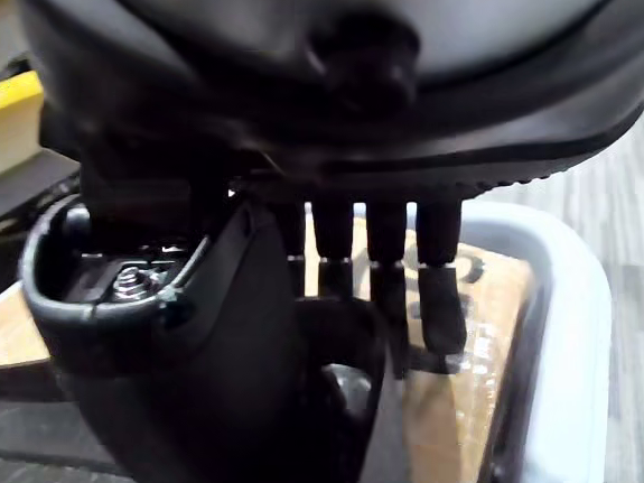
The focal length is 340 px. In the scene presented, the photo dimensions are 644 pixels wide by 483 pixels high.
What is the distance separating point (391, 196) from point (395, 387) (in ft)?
0.155

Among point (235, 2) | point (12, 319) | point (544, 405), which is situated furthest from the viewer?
point (12, 319)

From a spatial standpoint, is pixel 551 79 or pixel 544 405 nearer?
pixel 551 79

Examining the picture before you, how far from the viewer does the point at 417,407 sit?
4.13 inches

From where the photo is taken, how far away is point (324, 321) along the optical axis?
9.2 cm

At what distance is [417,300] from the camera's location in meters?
0.126

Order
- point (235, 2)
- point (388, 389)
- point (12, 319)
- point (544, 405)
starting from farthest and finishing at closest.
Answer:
point (12, 319)
point (544, 405)
point (388, 389)
point (235, 2)

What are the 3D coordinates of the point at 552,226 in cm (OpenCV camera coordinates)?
(11.3, -0.7, 16.0)

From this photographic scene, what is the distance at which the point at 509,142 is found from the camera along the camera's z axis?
0.060 meters

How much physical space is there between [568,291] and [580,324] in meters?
0.015

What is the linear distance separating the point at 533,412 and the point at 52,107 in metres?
0.151

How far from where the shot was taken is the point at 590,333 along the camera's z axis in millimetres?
122

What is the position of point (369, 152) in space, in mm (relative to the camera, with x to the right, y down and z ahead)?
(8, -15, 59)

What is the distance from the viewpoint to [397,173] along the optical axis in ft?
0.215

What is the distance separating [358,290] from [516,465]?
7.6cm

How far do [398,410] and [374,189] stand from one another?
2.11 inches

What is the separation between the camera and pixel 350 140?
0.056m

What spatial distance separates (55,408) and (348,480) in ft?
0.430

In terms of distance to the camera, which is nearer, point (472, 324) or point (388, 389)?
point (388, 389)

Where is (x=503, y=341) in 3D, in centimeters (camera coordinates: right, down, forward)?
(6.7, 3.7, 12.0)

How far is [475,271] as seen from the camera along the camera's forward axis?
143 mm

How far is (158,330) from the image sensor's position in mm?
48

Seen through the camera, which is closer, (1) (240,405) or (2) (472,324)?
(1) (240,405)
